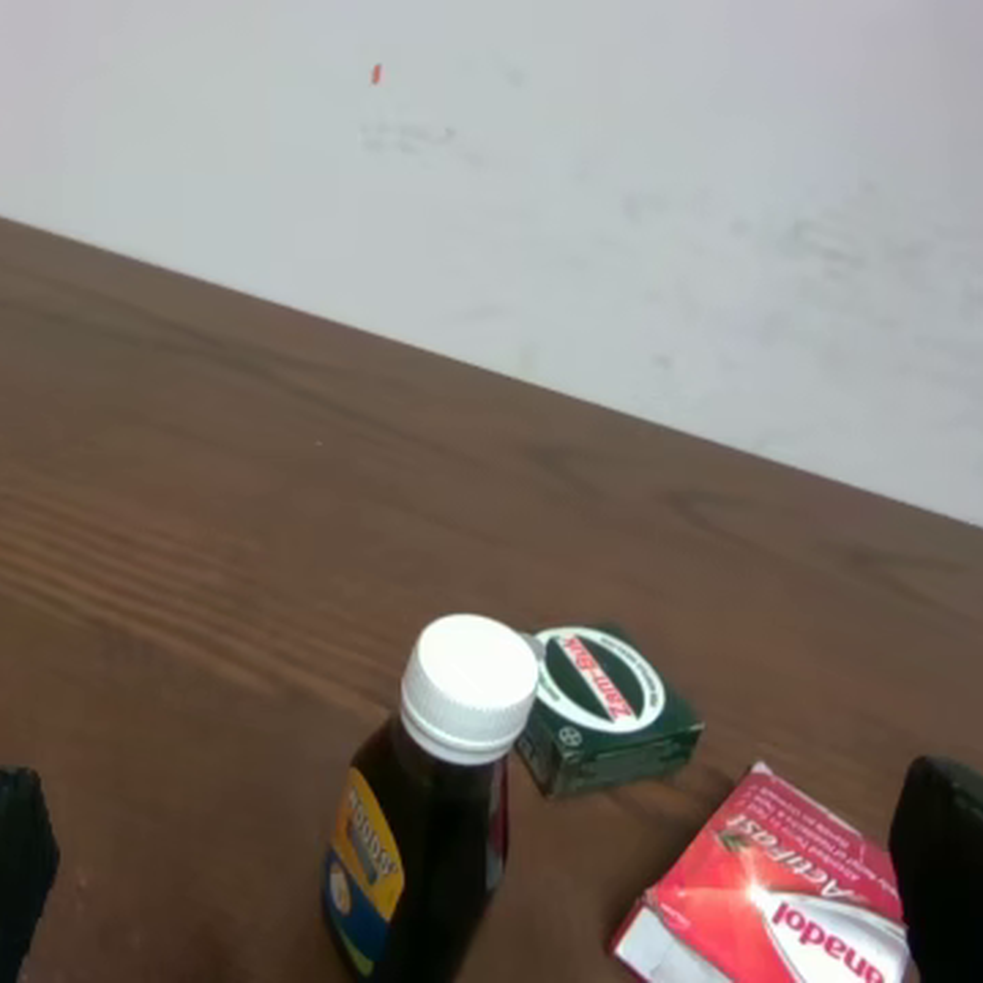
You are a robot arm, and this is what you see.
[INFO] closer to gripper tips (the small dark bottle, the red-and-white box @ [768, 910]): The small dark bottle.
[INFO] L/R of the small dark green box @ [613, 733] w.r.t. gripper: Right.
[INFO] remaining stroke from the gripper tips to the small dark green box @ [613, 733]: 17.4 centimetres.
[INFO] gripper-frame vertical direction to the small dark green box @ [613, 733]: Down.
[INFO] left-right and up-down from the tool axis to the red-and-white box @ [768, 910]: 9.2 centimetres right, 14.8 centimetres down.
